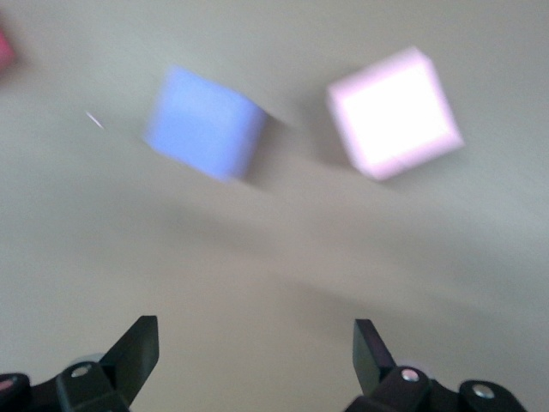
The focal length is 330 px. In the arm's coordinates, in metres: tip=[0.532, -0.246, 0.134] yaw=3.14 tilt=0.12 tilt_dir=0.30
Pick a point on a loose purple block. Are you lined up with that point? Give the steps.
Loose purple block: pixel (205, 125)
Going straight down, the gripper lands at: (283, 259)
Error right in the image ≈ -0.047 m
Error up in the image ≈ 0.113 m
Image right, in the arm's axes = (cos(yaw), sin(yaw)) = (cos(3.14), sin(3.14)) = (-1.000, 0.002)
Image up, in the arm's axes = (-sin(yaw), cos(yaw)) = (-0.002, -1.000)
Move = error right × image right + error up × image up = -0.047 × (-1.000, 0.002) + 0.113 × (-0.002, -1.000) = (0.047, -0.113) m
Target = tip + move = (0.532, -0.246) + (0.047, -0.113) = (0.579, -0.359) m
Distance to move = √(0.047² + (-0.113)²) = 0.122 m
Lined up (within 0.02 m)? 0.122 ≥ 0.02, so no
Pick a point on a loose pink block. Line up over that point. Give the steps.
Loose pink block: pixel (392, 112)
Going straight down, the gripper lands at: (283, 259)
Error right in the image ≈ 0.078 m
Error up in the image ≈ 0.116 m
Image right, in the arm's axes = (cos(yaw), sin(yaw)) = (cos(3.14), sin(3.14)) = (-1.000, 0.002)
Image up, in the arm's axes = (-sin(yaw), cos(yaw)) = (-0.002, -1.000)
Move = error right × image right + error up × image up = 0.078 × (-1.000, 0.002) + 0.116 × (-0.002, -1.000) = (-0.078, -0.116) m
Target = tip + move = (0.532, -0.246) + (-0.078, -0.116) = (0.454, -0.362) m
Distance to move = √((-0.078)² + (-0.116)²) = 0.140 m
Lined up before the move (within 0.02 m)? 0.140 ≥ 0.02, so no
